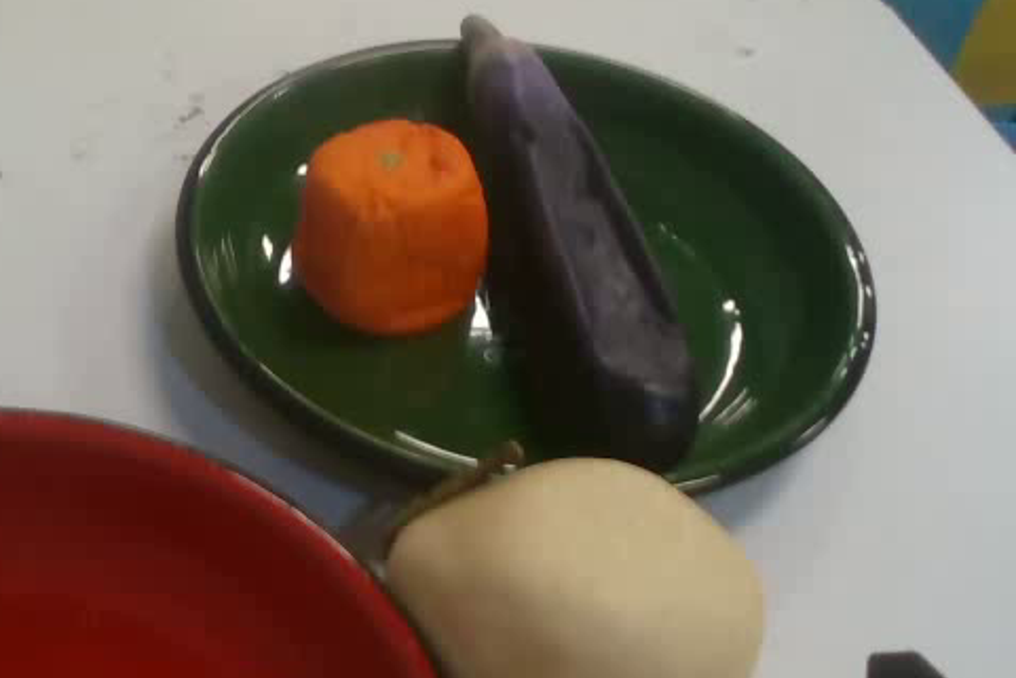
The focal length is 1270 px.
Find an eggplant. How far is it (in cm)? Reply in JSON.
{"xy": [596, 328], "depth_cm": 37.3}
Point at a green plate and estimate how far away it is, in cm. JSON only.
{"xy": [755, 248], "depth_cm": 44.9}
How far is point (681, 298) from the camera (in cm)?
44.3
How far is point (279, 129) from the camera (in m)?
0.454
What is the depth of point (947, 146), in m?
0.524
